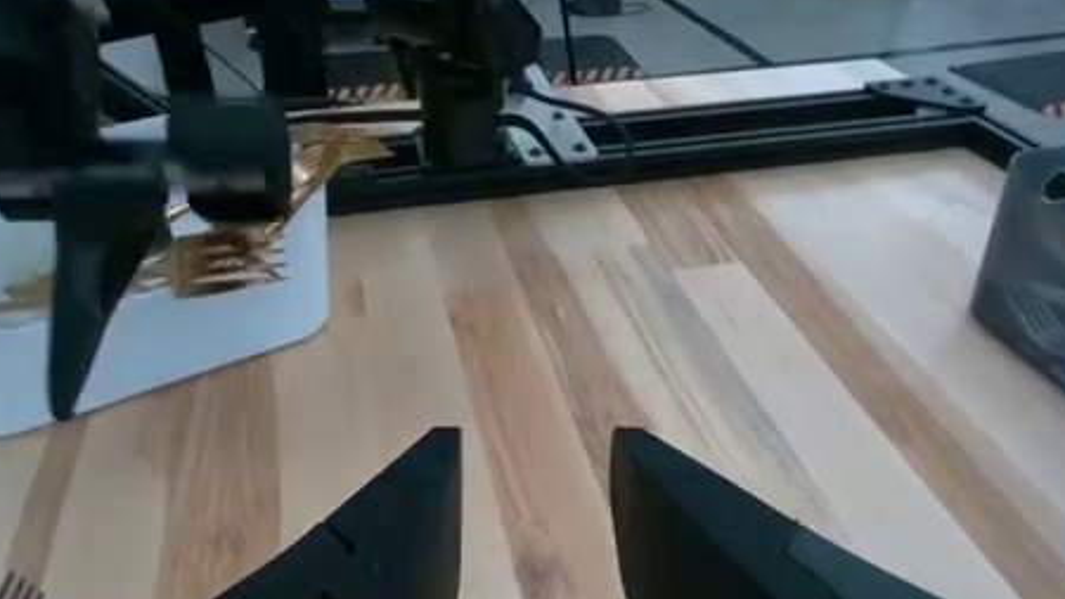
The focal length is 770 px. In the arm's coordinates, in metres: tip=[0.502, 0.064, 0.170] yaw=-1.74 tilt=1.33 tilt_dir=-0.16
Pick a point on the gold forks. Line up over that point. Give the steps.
Gold forks: at (223, 256)
Going straight down, the gripper lands: below the picture
Error right in the picture: about -0.114 m
Error up in the picture: about 0.199 m
Picture right, in the arm's axes = (cos(yaw), sin(yaw)) = (cos(-1.74), sin(-1.74)) = (-0.168, -0.986)
Picture up, in the arm's axes = (-sin(yaw), cos(yaw)) = (0.986, -0.168)
Move = error right * picture right + error up * picture up = -0.114 * (-0.168, -0.986) + 0.199 * (0.986, -0.168) = (0.215, 0.079) m
Target = tip + move = (0.502, 0.064) + (0.215, 0.079) = (0.717, 0.143) m
Distance to move = sqrt(0.215^2 + 0.079^2) = 0.229 m
Lined up already (within 0.02 m)? 0.229 >= 0.02, so no
